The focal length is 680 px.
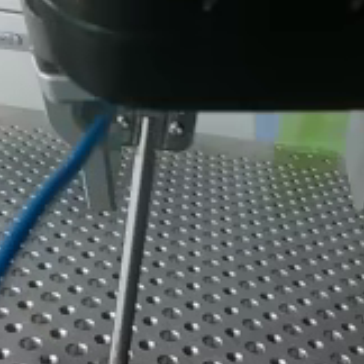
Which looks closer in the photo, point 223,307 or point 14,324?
point 14,324

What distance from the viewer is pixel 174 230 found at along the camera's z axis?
0.43 m

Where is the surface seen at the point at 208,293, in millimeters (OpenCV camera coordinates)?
(14, 59, 360)

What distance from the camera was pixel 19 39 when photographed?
3.539 ft

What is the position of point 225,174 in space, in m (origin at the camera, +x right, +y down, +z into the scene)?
(0.035, -0.006, 0.547)

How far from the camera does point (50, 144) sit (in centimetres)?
55.7

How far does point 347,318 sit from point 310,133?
336 mm

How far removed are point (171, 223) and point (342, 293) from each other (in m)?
0.12

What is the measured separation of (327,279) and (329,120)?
30.5cm

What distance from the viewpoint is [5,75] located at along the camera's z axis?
43.14 inches

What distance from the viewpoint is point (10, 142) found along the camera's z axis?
0.55 metres

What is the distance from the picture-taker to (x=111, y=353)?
0.890 feet

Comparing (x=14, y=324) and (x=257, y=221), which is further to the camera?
(x=257, y=221)

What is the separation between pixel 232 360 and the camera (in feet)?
1.02

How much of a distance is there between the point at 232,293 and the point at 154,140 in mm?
152

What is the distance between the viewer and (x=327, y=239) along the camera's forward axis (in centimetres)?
45.4

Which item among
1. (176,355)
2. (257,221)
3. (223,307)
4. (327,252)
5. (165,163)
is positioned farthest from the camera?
(165,163)
